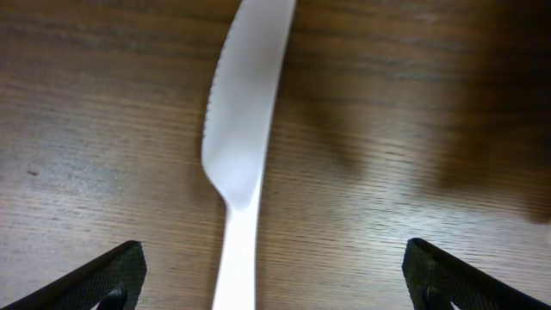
**Robot: what's my move to the white plastic knife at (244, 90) in my own frame, on all axes in centimetres? A rough figure will do. Use a full sentence.**
The TCP reaches the white plastic knife after a tool-frame translation of 1 cm left, 5 cm up and 2 cm forward.

